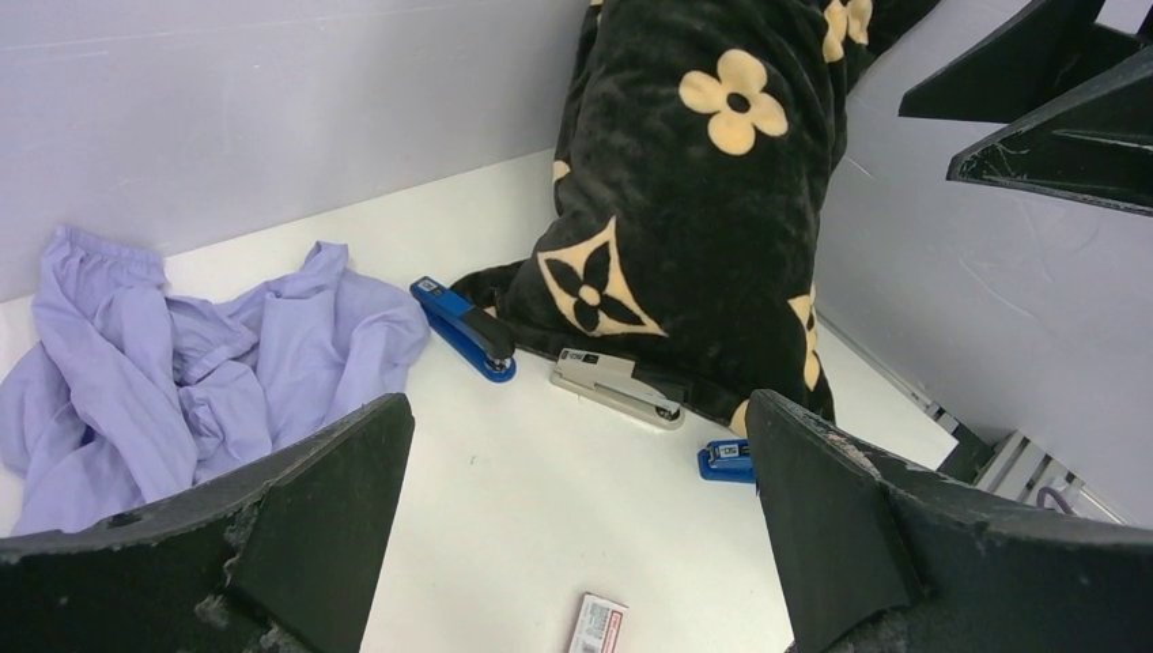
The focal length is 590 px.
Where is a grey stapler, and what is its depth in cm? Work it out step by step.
Pixel: (646, 393)
Edges: (557, 362), (680, 406)
Size in the image = sqrt((680 - 557)**2 + (406 - 362)**2) = 131 px
Physical size ~ 13.9 cm
Depth = focal length * physical size / size in the image = 590 * 13.9 / 131 = 62.6 cm
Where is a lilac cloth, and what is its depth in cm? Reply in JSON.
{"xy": [166, 387], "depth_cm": 47.2}
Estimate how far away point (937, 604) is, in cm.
6.9
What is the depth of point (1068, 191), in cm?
23.8
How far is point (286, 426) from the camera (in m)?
0.527
